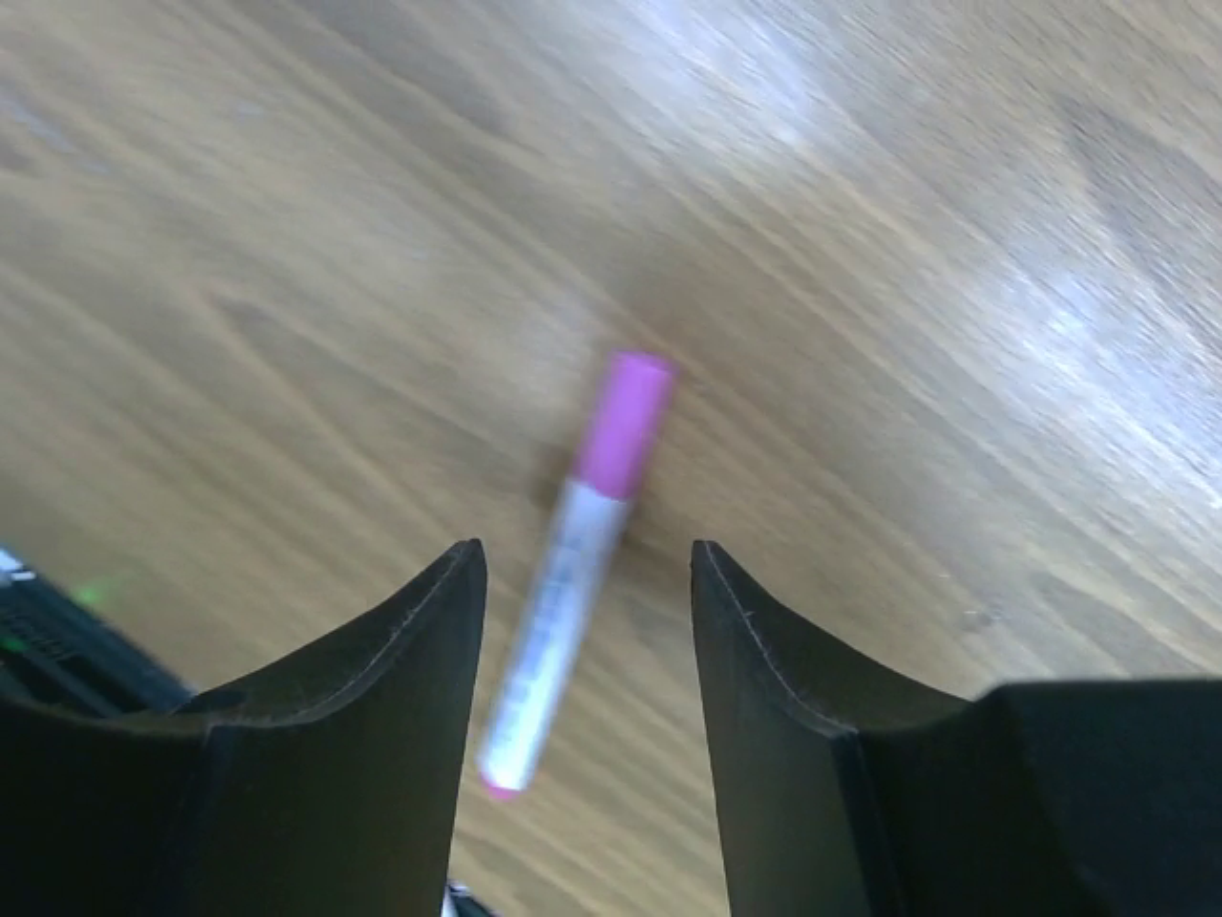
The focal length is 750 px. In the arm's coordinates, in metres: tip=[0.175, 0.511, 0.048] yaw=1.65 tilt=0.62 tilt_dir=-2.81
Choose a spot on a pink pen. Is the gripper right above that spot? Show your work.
Pink pen: pixel (596, 501)
Going straight down, the gripper lands at: (606, 522)
Gap right in the picture ≈ -0.003 m
Gap up in the picture ≈ 0.005 m
Picture right, in the arm's axes = (cos(yaw), sin(yaw)) = (cos(1.65), sin(1.65)) = (-0.079, 0.997)
Picture up, in the arm's axes = (-sin(yaw), cos(yaw)) = (-0.997, -0.079)
Move = gap right × picture right + gap up × picture up = -0.003 × (-0.079, 0.997) + 0.005 × (-0.997, -0.079) = (-0.005, -0.003) m
New position = tip + move = (0.175, 0.511) + (-0.005, -0.003) = (0.170, 0.508) m
Length of the move = √((-0.005)² + (-0.003)²) = 0.006 m
Lined up (within 0.02 m)? 0.006 < 0.02, so yes
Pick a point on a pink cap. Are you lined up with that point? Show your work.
Pink cap: pixel (638, 381)
Going straight down, the gripper lands at: (606, 522)
Gap right in the picture ≈ 0.007 m
Gap up in the picture ≈ 0.033 m
Picture right, in the arm's axes = (cos(yaw), sin(yaw)) = (cos(1.65), sin(1.65)) = (-0.079, 0.997)
Picture up, in the arm's axes = (-sin(yaw), cos(yaw)) = (-0.997, -0.079)
Move = gap right × picture right + gap up × picture up = 0.007 × (-0.079, 0.997) + 0.033 × (-0.997, -0.079) = (-0.033, 0.004) m
New position = tip + move = (0.175, 0.511) + (-0.033, 0.004) = (0.142, 0.515) m
Length of the move = √((-0.033)² + 0.004²) = 0.033 m
Lined up (within 0.02 m)? 0.033 ≥ 0.02, so no
